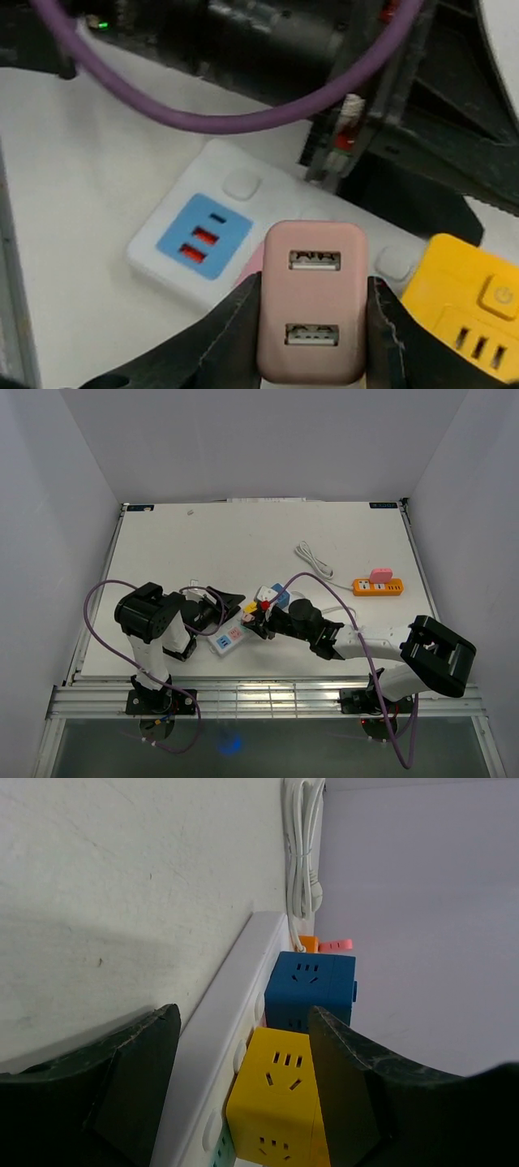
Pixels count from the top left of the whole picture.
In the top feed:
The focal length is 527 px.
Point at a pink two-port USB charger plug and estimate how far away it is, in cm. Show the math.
Location: (311, 343)
Edges: (310, 384), (316, 222)
Apparent size = √((316 - 310)² + (384 - 222)²) = 162 px
Actual size ≈ 3.8 cm
Depth = focal length × actual size / apparent size = 527 × 3.8 / 162 = 12.4 cm
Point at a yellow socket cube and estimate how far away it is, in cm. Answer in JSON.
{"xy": [499, 310], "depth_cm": 19.7}
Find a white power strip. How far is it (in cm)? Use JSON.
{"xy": [197, 236], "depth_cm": 25.6}
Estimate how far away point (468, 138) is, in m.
0.198
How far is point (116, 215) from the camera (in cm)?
28.2
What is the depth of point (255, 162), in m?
0.270
